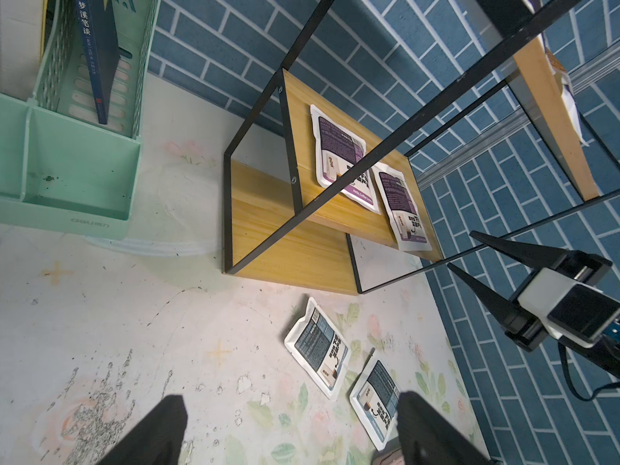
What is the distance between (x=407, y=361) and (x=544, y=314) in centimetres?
38.0

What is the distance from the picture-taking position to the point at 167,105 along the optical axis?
1.360 ft

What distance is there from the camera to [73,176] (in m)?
0.269

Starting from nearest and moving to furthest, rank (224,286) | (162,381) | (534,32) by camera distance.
(534,32) → (162,381) → (224,286)

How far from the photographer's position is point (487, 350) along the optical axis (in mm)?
697

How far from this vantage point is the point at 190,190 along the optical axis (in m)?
0.374

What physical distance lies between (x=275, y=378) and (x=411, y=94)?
1.980 ft

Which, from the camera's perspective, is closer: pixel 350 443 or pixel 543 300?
pixel 543 300

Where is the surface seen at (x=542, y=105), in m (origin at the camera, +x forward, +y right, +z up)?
(0.188, 0.150, 0.077)

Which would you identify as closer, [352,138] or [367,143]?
[352,138]

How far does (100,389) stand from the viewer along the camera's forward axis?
0.221 m

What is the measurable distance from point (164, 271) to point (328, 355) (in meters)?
0.269

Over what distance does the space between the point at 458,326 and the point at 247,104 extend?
764mm

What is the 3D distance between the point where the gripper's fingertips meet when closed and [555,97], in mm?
227

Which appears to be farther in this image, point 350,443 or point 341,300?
point 341,300

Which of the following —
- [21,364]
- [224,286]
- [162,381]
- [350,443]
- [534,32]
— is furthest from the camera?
[350,443]

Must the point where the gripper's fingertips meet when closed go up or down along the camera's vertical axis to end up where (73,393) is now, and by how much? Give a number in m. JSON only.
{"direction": "down", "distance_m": 0.078}

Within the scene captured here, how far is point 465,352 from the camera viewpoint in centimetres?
73.0

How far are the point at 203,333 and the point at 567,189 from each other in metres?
0.816

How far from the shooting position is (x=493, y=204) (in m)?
0.742

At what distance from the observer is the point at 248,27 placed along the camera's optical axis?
1.409 ft

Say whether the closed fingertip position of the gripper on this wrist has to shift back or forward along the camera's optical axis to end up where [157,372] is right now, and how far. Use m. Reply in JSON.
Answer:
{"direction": "forward", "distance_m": 0.165}

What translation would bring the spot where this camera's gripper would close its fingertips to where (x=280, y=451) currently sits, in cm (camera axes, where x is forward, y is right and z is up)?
(21.6, -2.9, -19.9)

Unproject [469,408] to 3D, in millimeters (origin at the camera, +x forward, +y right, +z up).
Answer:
(651, 393, -407)

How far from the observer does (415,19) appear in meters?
0.481

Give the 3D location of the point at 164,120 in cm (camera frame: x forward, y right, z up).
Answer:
(39.7, -22.7, 16.2)

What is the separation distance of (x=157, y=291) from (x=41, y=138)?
17.3 cm
